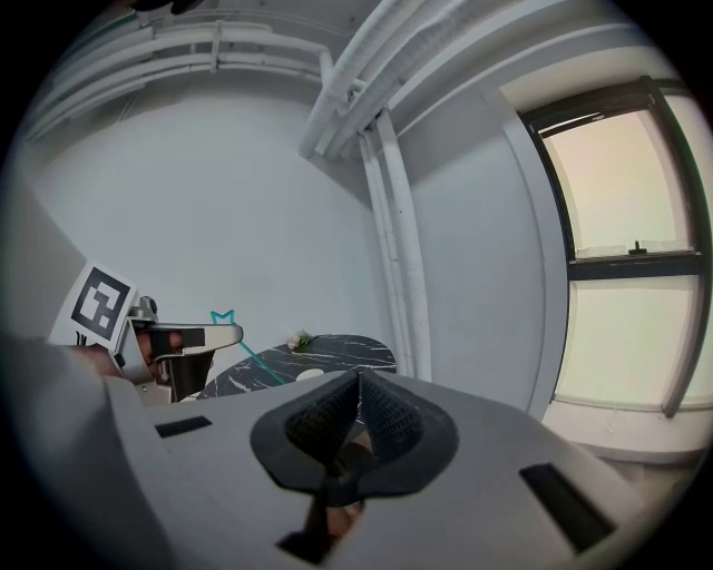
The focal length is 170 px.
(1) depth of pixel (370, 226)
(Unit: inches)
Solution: 53.8 inches
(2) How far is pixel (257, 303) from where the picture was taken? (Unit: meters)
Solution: 0.930 meters
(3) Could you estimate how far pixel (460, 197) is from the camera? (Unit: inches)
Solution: 30.0 inches
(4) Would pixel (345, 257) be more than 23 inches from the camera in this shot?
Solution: yes
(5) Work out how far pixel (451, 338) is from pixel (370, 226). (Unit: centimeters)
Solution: 105.5 centimeters
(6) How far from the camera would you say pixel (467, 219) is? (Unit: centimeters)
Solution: 76.5 centimeters
